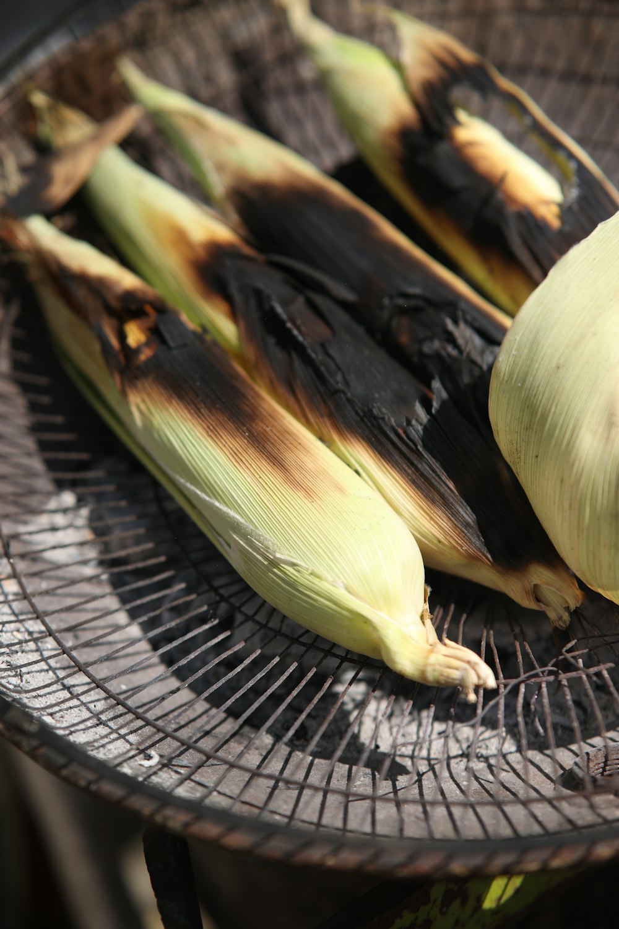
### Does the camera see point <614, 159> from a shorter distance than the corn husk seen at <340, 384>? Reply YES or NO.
NO

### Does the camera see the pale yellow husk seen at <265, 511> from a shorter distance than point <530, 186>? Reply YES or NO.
YES

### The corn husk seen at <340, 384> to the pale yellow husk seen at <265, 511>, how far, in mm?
Estimated: 55mm.

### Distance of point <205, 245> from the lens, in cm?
The depth is 43.4cm.

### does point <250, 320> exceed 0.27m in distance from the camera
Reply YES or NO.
YES

